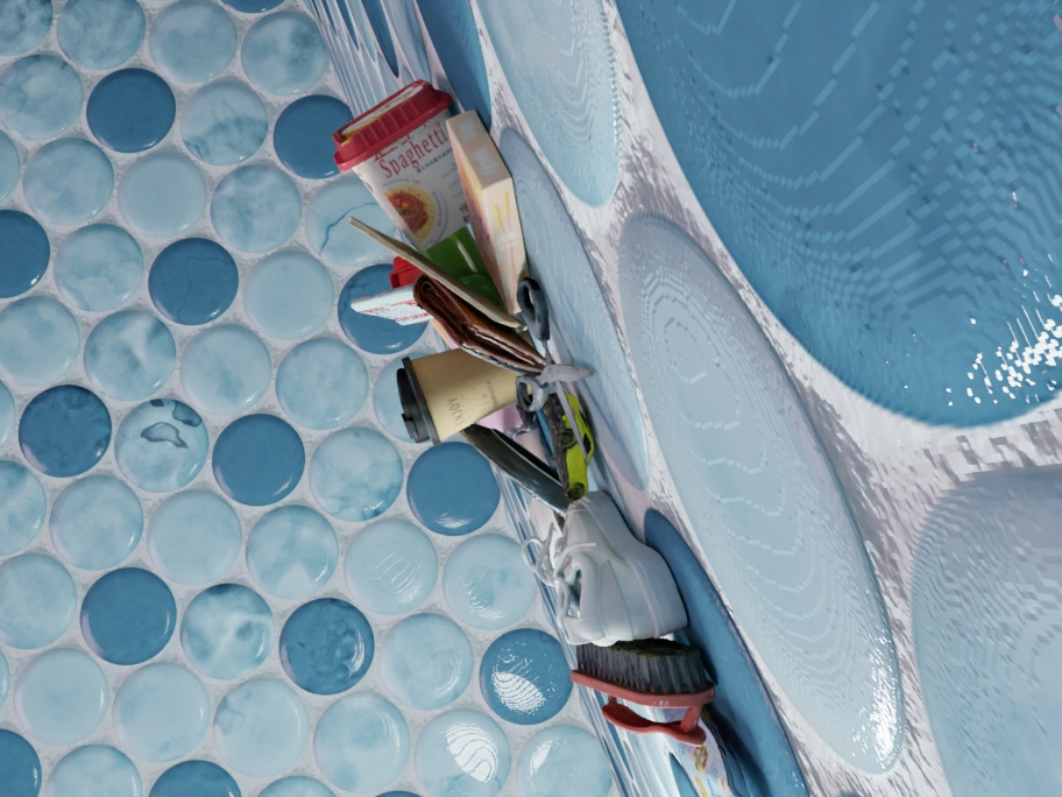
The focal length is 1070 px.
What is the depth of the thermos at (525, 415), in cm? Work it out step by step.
Opposite edges: (482, 325), (523, 482)
True size across the line of sight ≈ 19.2 cm
Size in the image = √((523 - 482)² + (482 - 325)²) = 162 px
Depth = focal length × true size / size in the image = 1070 × 19.2 / 162 = 126.8 cm
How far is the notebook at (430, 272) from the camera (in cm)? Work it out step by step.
Opposite edges: (352, 217), (519, 328)
True size across the line of sight ≈ 17.3 cm
Size in the image = √((519 - 352)² + (328 - 217)²) = 201 px
Depth = focal length × true size / size in the image = 1070 × 17.3 / 201 = 92.1 cm
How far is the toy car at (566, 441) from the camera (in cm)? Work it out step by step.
Opposite edges: (554, 393), (578, 498)
True size across the line of sight ≈ 8.9 cm
Size in the image = √((578 - 554)² + (498 - 393)²) = 108 px
Depth = focal length × true size / size in the image = 1070 × 8.9 / 108 = 88.2 cm
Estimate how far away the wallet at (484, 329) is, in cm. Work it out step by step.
Opposite edges: (412, 294), (542, 371)
True size across the line of sight ≈ 13.8 cm
Size in the image = √((542 - 412)² + (371 - 294)²) = 151 px
Depth = focal length × true size / size in the image = 1070 × 13.8 / 151 = 97.8 cm
